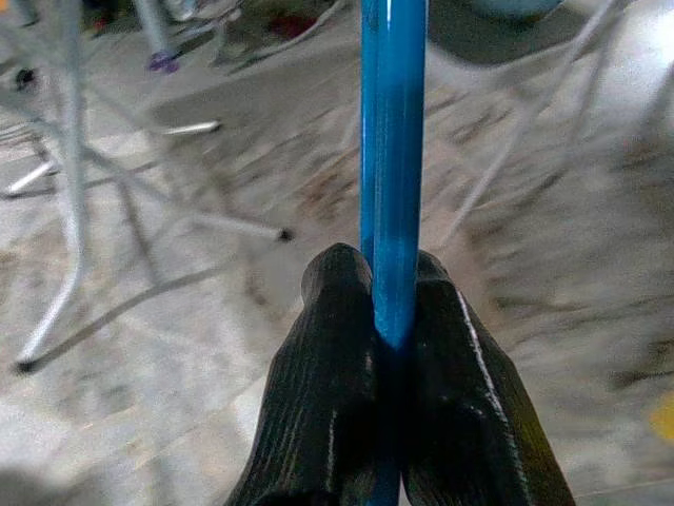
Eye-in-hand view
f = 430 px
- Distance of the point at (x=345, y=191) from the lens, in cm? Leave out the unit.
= 103.1
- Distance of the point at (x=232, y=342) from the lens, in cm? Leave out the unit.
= 83.9
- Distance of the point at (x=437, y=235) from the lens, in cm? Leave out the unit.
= 94.6
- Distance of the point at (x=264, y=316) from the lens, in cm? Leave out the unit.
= 86.3
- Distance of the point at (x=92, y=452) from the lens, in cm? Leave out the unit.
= 73.7
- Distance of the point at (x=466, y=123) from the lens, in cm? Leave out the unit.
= 115.6
